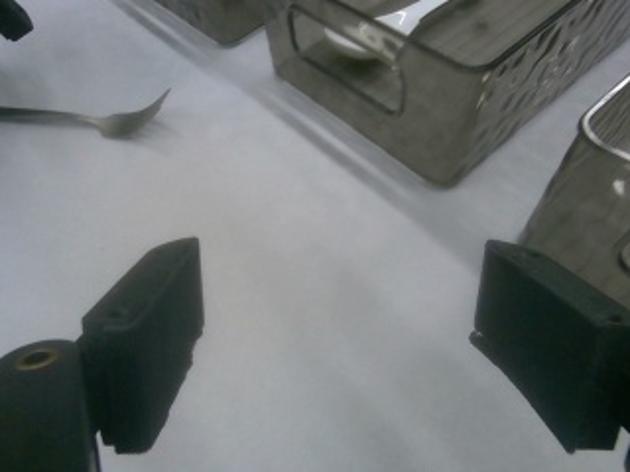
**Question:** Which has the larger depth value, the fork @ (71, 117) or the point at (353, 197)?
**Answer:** The fork @ (71, 117).

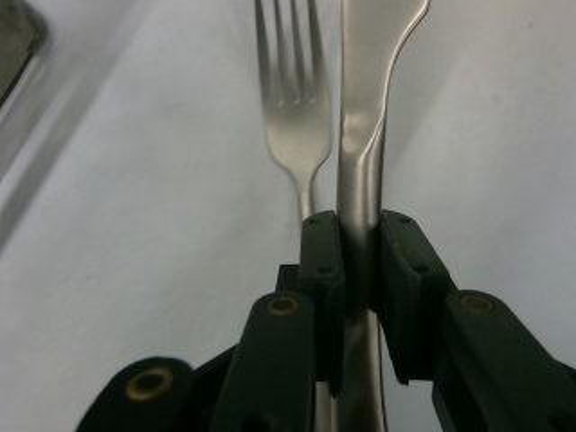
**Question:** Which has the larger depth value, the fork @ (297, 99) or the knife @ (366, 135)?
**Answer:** The fork.

